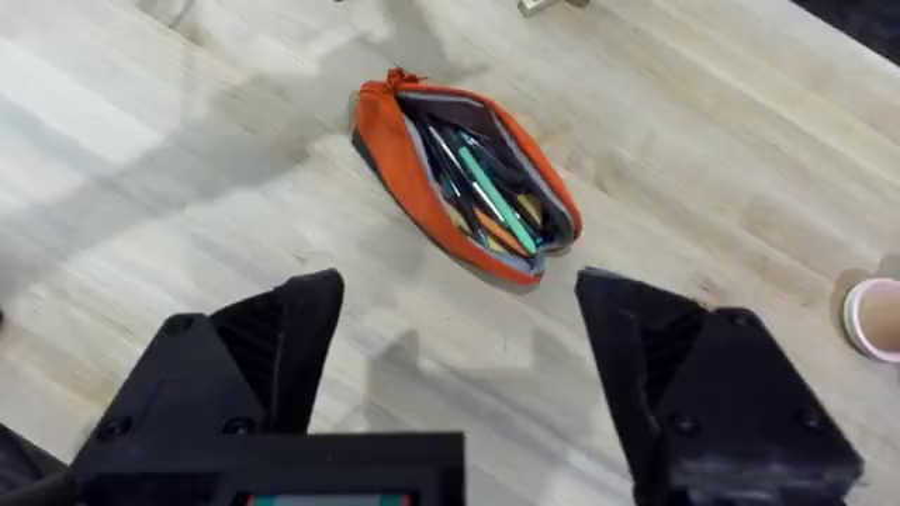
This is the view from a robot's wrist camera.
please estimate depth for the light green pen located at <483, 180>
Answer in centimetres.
Approximately 45.3 cm.
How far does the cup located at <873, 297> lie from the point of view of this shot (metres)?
It's 0.485 m away.
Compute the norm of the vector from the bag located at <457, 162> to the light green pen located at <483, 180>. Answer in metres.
About 0.028 m.
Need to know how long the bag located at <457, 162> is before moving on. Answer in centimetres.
Estimated 20.5 cm.
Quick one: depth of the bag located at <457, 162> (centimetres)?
45.5 cm.
